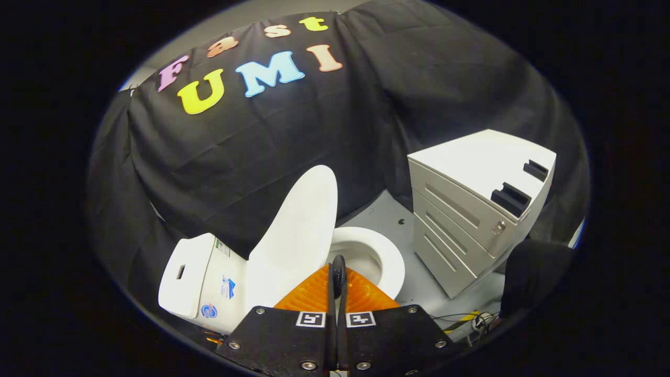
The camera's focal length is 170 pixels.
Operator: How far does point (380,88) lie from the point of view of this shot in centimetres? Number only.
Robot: 90.9
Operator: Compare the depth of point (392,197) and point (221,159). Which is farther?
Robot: point (392,197)
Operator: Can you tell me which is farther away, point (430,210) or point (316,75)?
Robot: point (316,75)
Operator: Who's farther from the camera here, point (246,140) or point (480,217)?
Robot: point (246,140)
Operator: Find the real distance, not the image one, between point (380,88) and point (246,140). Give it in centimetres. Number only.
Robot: 92.3
